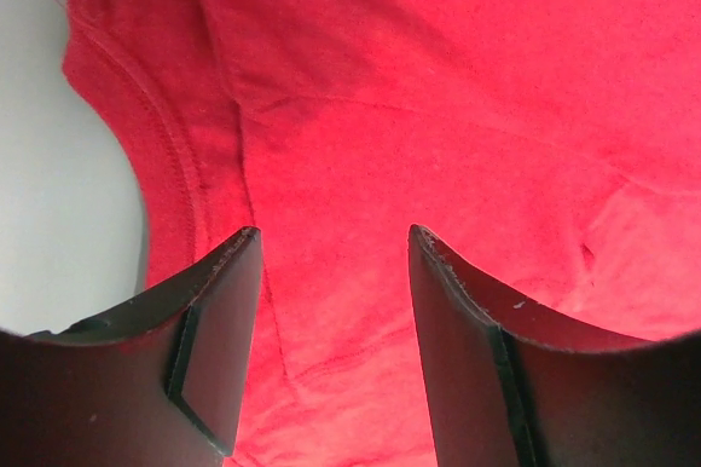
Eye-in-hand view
Moving forward 100 mm along where it's aimed, does the hand stay short of the red cloth seen at (330, 67)?
A) Yes
B) No
Answer: B)
